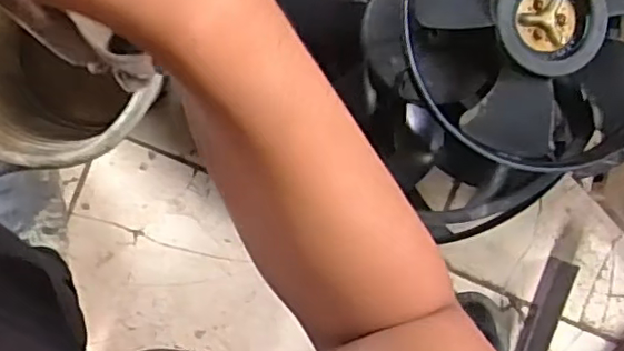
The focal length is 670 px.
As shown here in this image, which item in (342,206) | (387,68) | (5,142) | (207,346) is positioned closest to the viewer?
(342,206)

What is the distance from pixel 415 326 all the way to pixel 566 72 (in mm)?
410

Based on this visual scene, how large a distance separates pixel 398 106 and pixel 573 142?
19.1cm

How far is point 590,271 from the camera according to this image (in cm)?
76.9

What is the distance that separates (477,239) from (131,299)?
0.411 m

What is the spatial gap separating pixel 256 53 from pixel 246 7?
0.058 ft

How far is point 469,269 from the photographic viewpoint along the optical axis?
779 mm

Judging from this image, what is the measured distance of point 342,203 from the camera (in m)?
0.328

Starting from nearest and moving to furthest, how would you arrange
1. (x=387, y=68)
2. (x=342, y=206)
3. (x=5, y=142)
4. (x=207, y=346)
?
(x=342, y=206)
(x=5, y=142)
(x=387, y=68)
(x=207, y=346)

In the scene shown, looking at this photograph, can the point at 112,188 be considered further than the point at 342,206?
Yes

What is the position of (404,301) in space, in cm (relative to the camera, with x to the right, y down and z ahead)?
(5.1, 7.0, 36.3)

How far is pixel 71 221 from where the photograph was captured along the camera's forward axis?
0.790 metres

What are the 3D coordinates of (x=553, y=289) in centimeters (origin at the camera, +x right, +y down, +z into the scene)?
(27.5, 13.0, 74.6)

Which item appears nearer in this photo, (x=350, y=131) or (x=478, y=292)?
(x=350, y=131)

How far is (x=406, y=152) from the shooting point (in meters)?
0.734

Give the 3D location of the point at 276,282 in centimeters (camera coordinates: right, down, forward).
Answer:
(-2.0, 6.2, 38.4)

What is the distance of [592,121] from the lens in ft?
2.294

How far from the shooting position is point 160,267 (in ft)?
2.596

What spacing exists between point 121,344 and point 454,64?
1.609ft

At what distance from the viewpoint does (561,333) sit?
2.478 feet

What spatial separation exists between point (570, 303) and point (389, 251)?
501 millimetres

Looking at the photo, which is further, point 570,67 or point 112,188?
point 112,188

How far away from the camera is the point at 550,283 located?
75.0 cm
